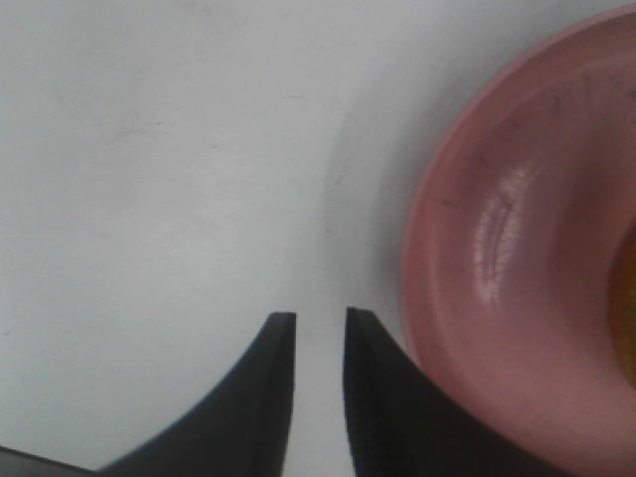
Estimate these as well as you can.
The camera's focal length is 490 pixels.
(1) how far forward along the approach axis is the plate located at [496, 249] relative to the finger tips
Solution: Estimated 0.102 meters.
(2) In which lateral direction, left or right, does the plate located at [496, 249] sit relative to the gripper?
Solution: Should be right.
